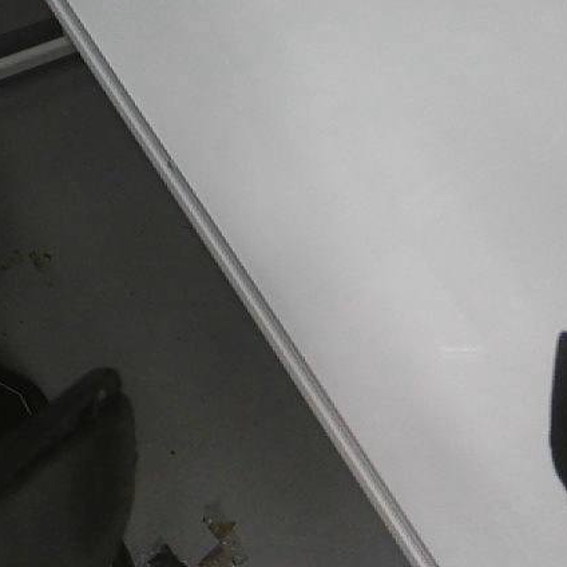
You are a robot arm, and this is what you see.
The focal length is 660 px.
| the whiteboard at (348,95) distance to camera | 15.2 in |
